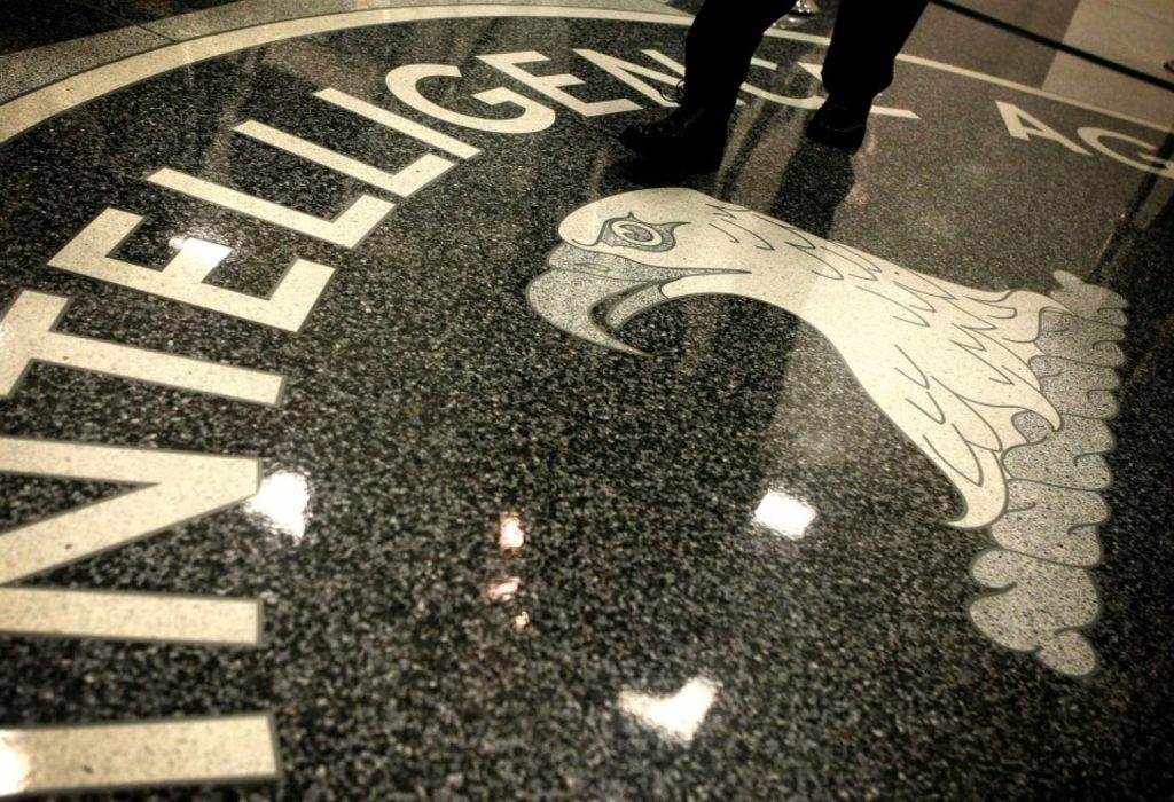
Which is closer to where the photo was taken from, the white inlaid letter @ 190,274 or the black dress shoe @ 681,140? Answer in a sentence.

The white inlaid letter is in front.

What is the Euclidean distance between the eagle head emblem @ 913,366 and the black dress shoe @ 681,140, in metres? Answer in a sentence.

That's roughly 0.89 m.

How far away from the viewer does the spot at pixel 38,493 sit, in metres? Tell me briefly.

1.57 m or so.

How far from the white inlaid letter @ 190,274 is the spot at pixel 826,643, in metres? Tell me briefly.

roughly 1.26 m

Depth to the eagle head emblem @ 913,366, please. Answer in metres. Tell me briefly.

Roughly 2.22 m from the viewpoint.

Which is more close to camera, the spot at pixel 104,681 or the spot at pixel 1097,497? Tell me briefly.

The spot at pixel 104,681, I think.

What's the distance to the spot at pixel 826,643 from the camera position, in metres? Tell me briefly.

About 1.62 m.

